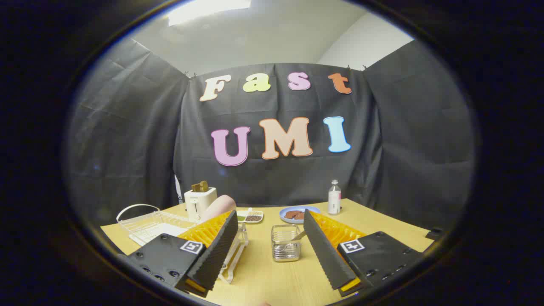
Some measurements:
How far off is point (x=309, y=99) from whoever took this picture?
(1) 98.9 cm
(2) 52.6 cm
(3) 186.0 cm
(1) 98.9 cm
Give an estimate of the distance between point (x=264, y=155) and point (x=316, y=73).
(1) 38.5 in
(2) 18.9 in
(1) 38.5 in
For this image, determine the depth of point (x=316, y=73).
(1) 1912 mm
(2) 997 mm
(2) 997 mm
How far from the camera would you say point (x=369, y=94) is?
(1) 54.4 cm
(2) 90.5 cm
(2) 90.5 cm
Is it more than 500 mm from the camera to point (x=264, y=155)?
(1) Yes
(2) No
(1) Yes
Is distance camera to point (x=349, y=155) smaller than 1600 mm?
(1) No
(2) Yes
(2) Yes
